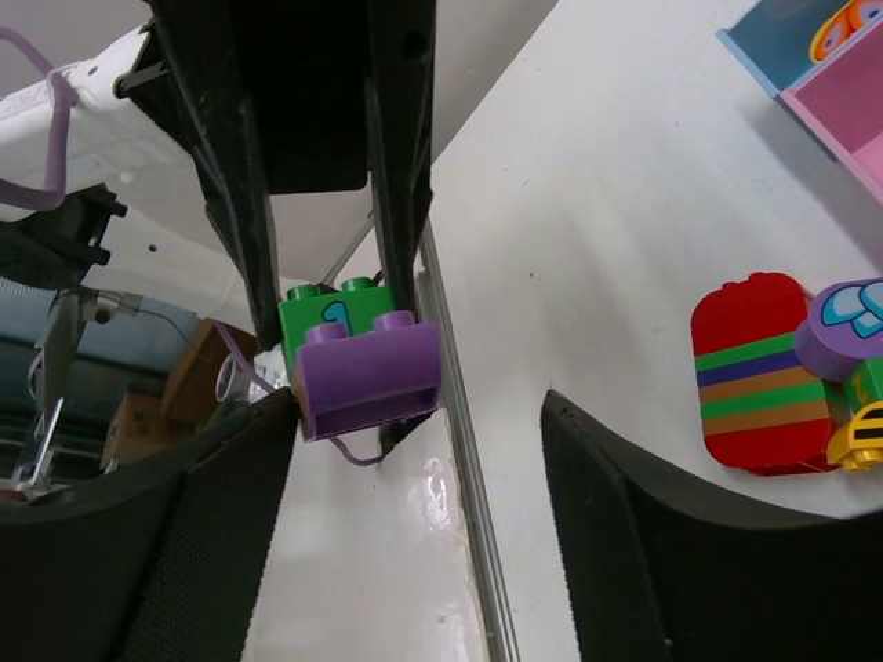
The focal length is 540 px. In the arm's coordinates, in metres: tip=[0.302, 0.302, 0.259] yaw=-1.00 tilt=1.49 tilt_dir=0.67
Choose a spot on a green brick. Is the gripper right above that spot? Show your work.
Green brick: pixel (780, 344)
Going straight down, the gripper lands at: (803, 525)
Error right in the picture ≈ 0.030 m, after correcting for the viewing angle (in raw pixels, the point is left of the landing spot)
Error up in the picture ≈ 0.083 m
Picture right, in the arm's axes = (cos(yaw), sin(yaw)) = (cos(-1.00), sin(-1.00)) = (0.540, -0.841)
Picture up, in the arm's axes = (-sin(yaw), cos(yaw)) = (0.841, 0.540)
Move = error right × picture right + error up × picture up = 0.030 × (0.540, -0.841) + 0.083 × (0.841, 0.540) = (0.086, 0.020) m
Goal = tip + move = (0.302, 0.302) + (0.086, 0.020) = (0.388, 0.322) m
Distance to move = √(0.086² + 0.020²) = 0.088 m
Lined up (within 0.02 m)? 0.088 ≥ 0.02, so no
